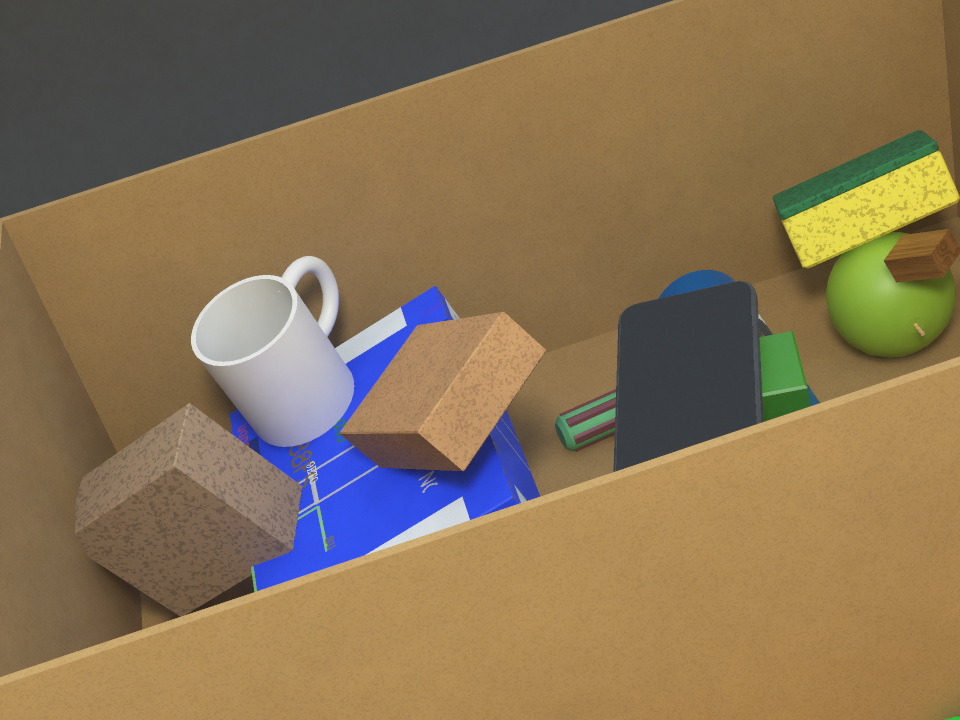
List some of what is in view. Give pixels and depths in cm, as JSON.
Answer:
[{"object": "box", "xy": [444, 393], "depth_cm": 78.6}, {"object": "mug", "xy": [288, 369], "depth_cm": 89.5}]

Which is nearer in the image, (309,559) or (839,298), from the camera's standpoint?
(309,559)

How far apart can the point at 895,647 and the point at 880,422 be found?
0.434 ft

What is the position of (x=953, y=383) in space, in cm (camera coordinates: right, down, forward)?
(19.0, 0.9, 63.3)

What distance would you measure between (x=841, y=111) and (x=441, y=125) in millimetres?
263

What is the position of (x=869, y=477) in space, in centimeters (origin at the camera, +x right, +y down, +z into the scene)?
(16.1, 4.9, 65.2)

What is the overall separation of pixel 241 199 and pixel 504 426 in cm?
21.5

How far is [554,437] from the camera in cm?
99.9

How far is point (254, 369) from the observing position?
2.905ft

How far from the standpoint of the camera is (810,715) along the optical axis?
0.726 m

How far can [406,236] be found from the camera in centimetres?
100.0

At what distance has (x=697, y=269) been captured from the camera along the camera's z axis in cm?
106.1

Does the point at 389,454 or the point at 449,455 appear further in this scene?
the point at 389,454

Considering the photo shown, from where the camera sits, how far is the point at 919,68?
1.011 m

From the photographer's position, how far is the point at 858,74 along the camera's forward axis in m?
1.004

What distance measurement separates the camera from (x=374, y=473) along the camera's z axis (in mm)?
882

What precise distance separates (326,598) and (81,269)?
413 millimetres

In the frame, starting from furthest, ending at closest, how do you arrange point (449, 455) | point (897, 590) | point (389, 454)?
point (389, 454)
point (449, 455)
point (897, 590)
